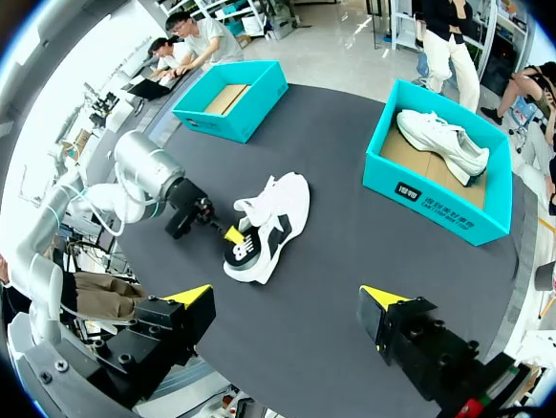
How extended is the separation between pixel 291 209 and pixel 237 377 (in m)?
0.49

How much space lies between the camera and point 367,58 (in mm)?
1686

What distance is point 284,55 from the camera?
7.023ft

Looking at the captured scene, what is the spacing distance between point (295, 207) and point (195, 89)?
0.70 meters

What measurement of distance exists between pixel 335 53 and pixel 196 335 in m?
2.78

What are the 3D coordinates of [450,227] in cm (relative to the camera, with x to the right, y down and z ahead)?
(40.8, 3.9, 34.5)

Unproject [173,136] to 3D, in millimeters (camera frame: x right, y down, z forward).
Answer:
(-511, -355, 839)

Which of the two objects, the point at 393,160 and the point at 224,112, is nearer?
the point at 393,160

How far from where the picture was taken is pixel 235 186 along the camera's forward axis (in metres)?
0.60

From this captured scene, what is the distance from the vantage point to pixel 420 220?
1.297 feet

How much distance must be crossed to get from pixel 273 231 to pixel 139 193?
331 mm

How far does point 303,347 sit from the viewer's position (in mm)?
390

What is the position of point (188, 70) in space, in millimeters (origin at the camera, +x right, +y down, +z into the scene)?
(-711, -1089, 1185)

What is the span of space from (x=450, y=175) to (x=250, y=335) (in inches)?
26.98

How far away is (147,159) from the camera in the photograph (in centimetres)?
35.5

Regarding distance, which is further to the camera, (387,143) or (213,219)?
(387,143)

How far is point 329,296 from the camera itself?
41.5 centimetres

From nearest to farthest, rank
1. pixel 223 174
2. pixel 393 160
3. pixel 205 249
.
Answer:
pixel 393 160, pixel 205 249, pixel 223 174

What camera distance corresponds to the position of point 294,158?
56.2 centimetres

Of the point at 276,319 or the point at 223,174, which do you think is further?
the point at 223,174

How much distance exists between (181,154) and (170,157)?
41.6cm

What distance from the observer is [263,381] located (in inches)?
15.08

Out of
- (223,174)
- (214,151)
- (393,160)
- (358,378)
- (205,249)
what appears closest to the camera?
(358,378)
